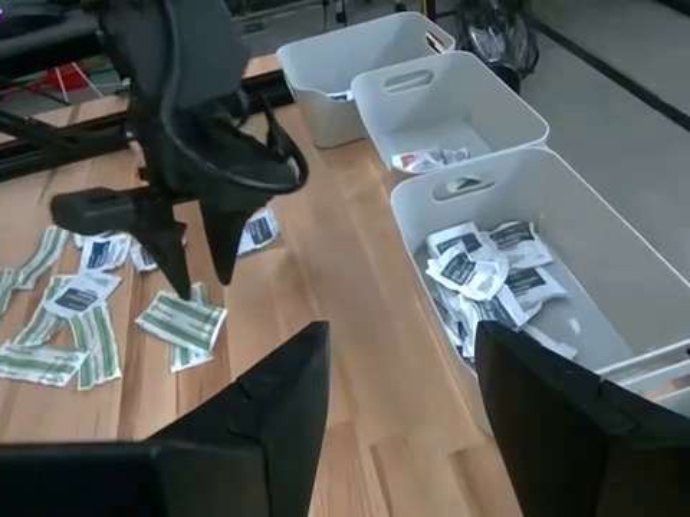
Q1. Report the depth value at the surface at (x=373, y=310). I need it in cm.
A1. 38.5

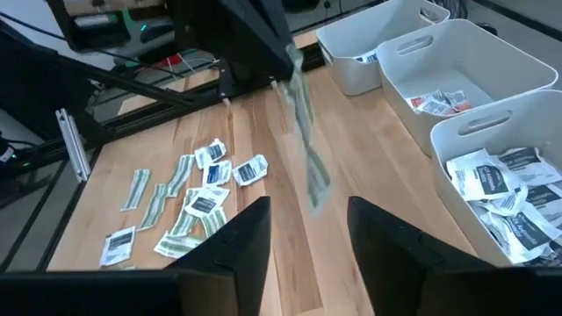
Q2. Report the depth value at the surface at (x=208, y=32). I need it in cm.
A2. 17.6

